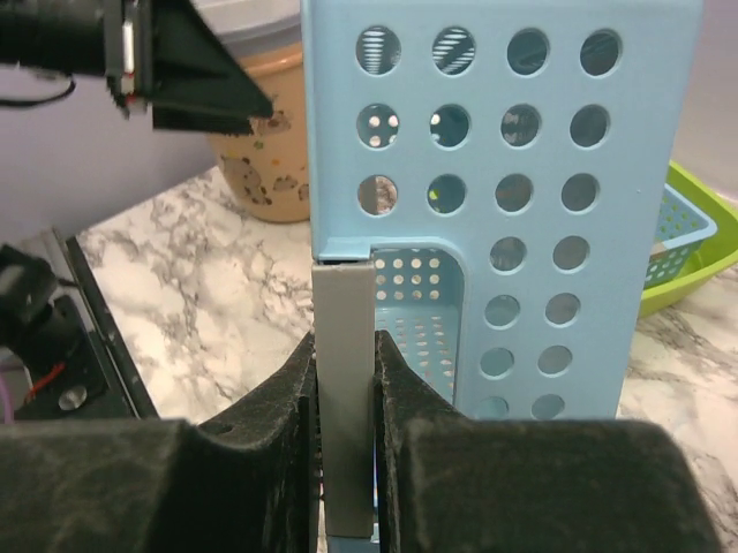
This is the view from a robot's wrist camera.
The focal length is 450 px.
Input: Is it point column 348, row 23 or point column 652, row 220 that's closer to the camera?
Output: point column 348, row 23
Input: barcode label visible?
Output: no
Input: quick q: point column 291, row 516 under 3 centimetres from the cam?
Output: no
